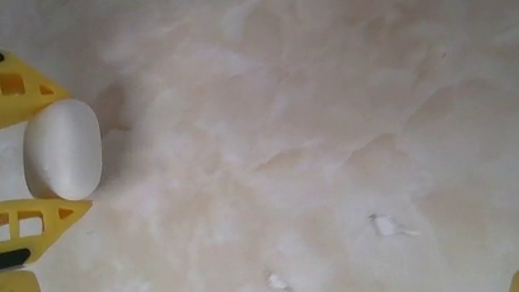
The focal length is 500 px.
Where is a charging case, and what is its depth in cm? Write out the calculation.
Position in the image: (62, 149)
Endpoints: (62, 100), (62, 198)
Size in pixels = 198 - 100 = 98 px
Physical size ≈ 4.2 cm
Distance = focal length · physical size / size in pixels = 500 · 4.2 / 98 = 21.4 cm
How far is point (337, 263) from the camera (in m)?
0.18
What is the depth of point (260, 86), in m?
0.20
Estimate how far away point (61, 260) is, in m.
0.28
